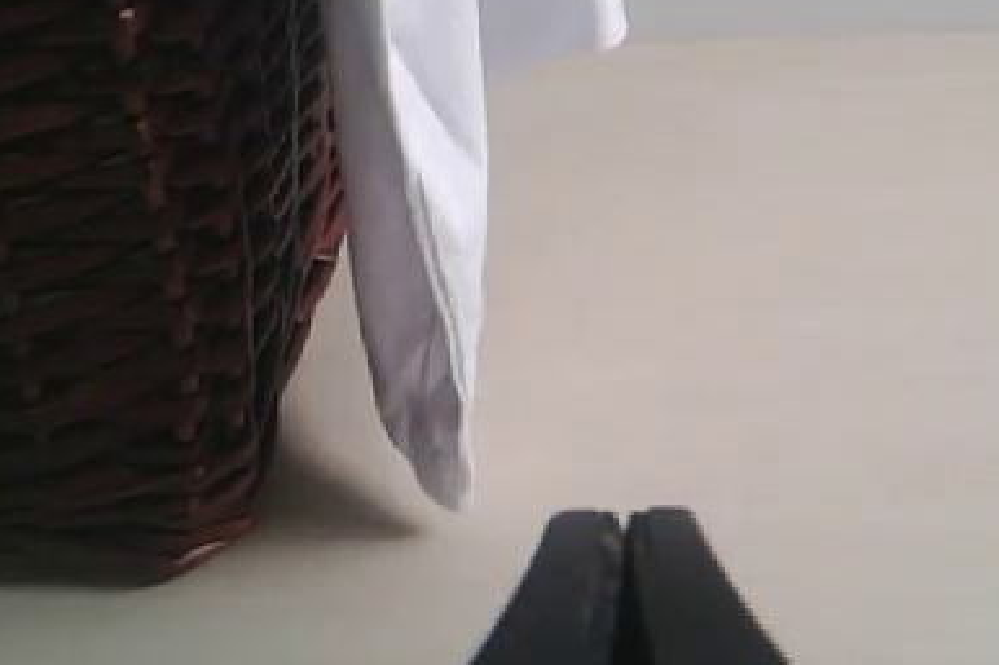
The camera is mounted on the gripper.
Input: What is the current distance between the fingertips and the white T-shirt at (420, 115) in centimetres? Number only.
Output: 20.6
